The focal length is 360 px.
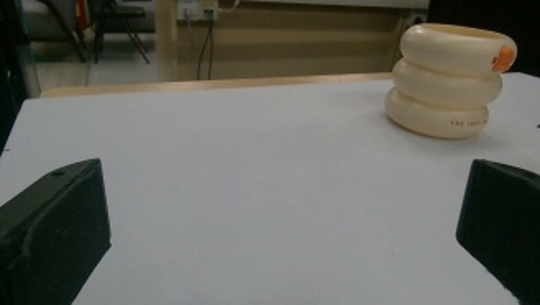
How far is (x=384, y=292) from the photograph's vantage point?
189mm

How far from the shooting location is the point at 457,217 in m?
0.260

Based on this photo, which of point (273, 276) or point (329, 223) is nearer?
point (273, 276)

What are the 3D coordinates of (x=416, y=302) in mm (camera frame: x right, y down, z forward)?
(75, 78, 186)

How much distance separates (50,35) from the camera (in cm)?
291.4

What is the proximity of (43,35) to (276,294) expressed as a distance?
136.58 inches

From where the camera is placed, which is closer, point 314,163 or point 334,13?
point 314,163

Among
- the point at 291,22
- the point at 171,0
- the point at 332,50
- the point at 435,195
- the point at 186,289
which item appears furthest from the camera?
the point at 332,50

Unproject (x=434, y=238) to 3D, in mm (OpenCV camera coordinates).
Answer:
(106, 56, 235)

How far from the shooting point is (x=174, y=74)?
1.611 metres

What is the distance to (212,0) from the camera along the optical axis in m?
1.516

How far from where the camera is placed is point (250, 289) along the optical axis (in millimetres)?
180

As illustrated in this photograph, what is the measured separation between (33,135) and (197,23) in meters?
1.348

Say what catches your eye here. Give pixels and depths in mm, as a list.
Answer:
- pot (447, 81): 350 mm

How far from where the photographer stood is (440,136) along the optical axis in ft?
1.227

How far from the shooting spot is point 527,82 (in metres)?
0.625

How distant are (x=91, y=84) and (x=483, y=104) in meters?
2.673

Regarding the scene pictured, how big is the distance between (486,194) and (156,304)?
14.4cm
